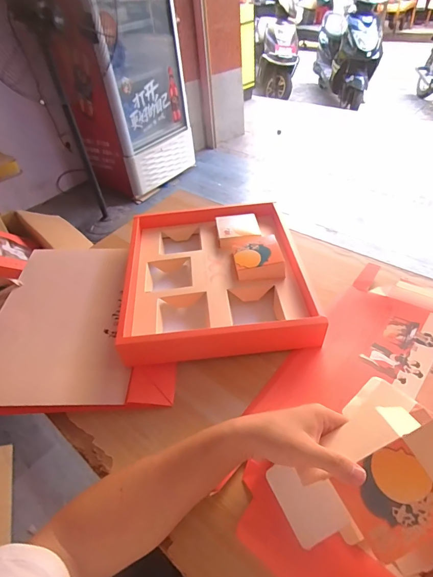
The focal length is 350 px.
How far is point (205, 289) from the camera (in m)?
0.632
